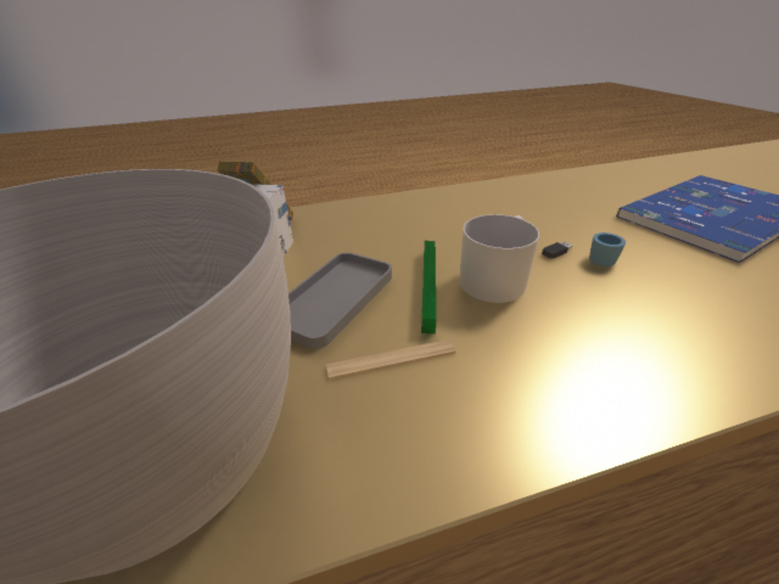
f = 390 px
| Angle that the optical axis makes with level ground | 36 degrees |
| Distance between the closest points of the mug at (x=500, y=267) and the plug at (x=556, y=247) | 0.036 m |
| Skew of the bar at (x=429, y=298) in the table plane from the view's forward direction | 6 degrees |
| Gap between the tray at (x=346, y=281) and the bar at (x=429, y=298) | 0.036 m |
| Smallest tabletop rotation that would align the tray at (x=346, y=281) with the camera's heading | 30 degrees |
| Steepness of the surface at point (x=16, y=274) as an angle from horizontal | 85 degrees |
